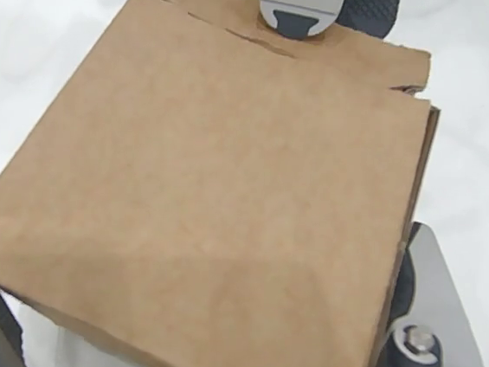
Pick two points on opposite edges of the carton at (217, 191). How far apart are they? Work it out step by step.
Physical size ≈ 8.8 cm
Edges: (33, 128), (402, 255)
Size in pixels = sqrt((402 - 33)^2 + (255 - 128)^2) = 390 px
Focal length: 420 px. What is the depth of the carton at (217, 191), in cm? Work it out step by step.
Depth = focal length * physical size / size in pixels = 420 * 8.8 / 390 = 9.5 cm
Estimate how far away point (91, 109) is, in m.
0.100
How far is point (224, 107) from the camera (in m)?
0.100
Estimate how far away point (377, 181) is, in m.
0.093
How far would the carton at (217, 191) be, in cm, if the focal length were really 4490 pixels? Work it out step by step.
Depth = focal length * physical size / size in pixels = 4490 * 8.8 / 390 = 101.3 cm
